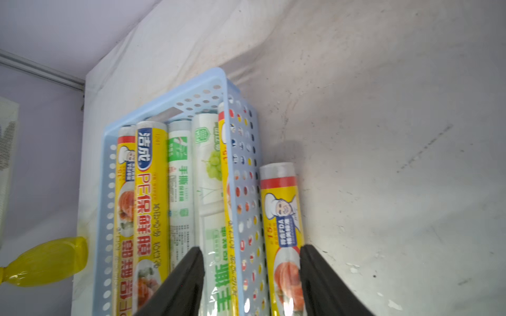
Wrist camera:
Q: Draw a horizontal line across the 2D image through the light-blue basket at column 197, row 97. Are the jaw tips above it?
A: no
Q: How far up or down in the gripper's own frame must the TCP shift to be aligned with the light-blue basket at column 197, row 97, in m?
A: 0.050 up
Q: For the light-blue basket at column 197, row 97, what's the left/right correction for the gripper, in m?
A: 0.066 to the left
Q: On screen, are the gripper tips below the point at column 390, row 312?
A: no
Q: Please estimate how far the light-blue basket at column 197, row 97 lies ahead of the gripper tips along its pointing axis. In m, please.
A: 0.162
